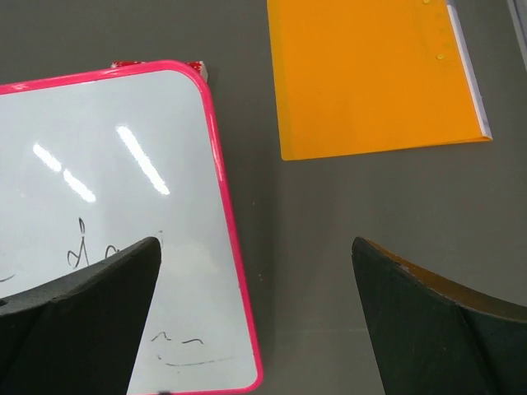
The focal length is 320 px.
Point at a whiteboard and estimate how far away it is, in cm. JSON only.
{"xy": [110, 152], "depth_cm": 21.9}
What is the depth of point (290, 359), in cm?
34.0
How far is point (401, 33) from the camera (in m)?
0.419
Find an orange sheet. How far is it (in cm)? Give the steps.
Pixel: (370, 77)
Opposite edges: (275, 80), (468, 62)
Size in pixels = √((468 - 275)² + (80 - 62)²) = 194 px
True size ≈ 24.3 cm
Depth = focal length × true size / size in pixels = 320 × 24.3 / 194 = 40.1 cm
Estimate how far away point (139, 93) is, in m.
0.203
